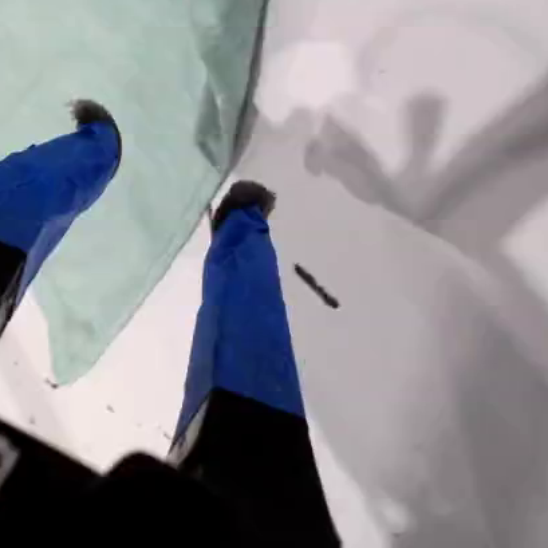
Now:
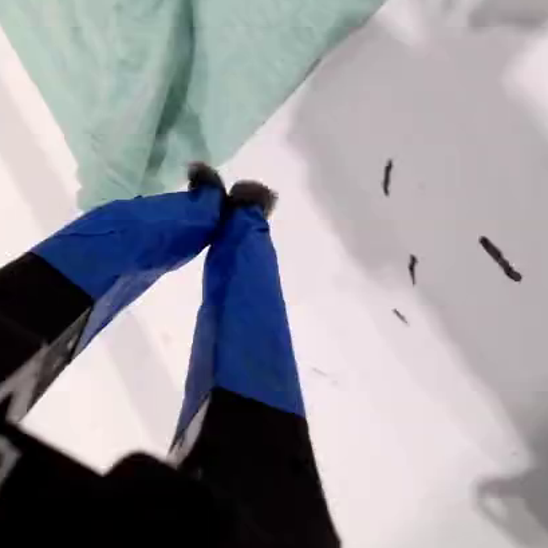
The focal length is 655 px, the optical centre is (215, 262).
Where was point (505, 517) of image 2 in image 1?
out of view
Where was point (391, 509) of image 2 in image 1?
out of view
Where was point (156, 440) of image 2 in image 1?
out of view
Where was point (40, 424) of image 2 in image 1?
out of view
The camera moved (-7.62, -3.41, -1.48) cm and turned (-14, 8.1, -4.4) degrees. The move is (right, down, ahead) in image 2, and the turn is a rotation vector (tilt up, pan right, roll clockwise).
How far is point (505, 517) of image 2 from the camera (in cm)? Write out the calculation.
Same point in image 1: out of view, so can't triangulate
Depth ≈ 22.5 cm
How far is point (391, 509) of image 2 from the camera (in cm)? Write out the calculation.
Same point in image 1: out of view, so can't triangulate
Depth ≈ 25.7 cm
